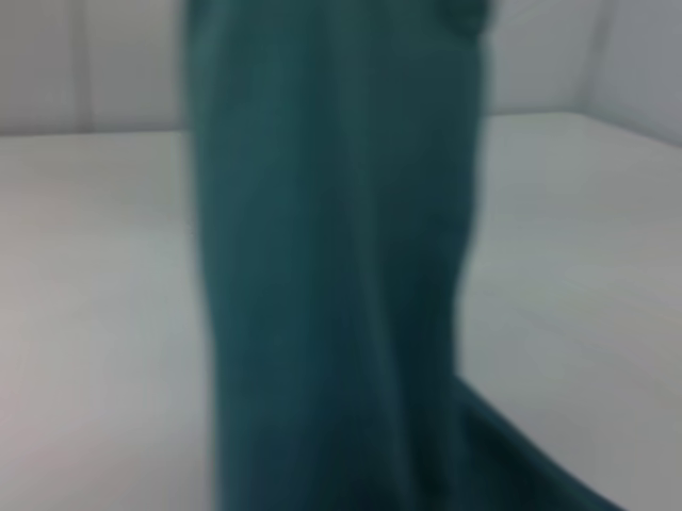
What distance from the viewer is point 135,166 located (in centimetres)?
58.1

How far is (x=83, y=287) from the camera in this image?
39.0cm

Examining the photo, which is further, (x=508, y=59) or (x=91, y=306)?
(x=508, y=59)

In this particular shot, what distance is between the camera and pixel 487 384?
1.139 feet

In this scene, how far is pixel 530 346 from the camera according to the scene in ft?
1.278

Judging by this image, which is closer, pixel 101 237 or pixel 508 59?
pixel 101 237

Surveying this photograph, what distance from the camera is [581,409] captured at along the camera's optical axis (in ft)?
1.104

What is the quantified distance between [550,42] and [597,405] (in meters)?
0.651

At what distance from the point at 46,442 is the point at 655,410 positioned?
0.296m

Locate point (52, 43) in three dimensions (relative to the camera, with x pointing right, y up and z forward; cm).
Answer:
(-25.9, 18.9, 57.3)

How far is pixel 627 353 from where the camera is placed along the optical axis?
1.284 feet

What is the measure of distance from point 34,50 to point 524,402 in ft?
1.650

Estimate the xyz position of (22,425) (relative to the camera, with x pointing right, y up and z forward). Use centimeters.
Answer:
(-14.0, -7.2, 28.0)

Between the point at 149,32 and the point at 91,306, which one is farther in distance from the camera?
the point at 149,32

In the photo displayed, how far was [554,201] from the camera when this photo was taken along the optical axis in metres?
0.626

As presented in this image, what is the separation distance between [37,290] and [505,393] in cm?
27.2

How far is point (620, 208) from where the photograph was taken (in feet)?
2.028
